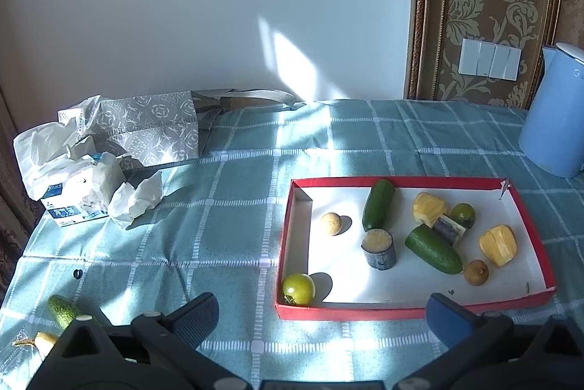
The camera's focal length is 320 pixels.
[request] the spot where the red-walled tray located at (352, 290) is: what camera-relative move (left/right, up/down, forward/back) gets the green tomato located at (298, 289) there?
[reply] right 5.6 centimeters, then down 0.9 centimeters, then forward 3.0 centimeters
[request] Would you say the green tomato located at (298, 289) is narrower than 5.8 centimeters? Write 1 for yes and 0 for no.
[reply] 1
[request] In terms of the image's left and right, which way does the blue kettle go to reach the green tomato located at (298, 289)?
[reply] left
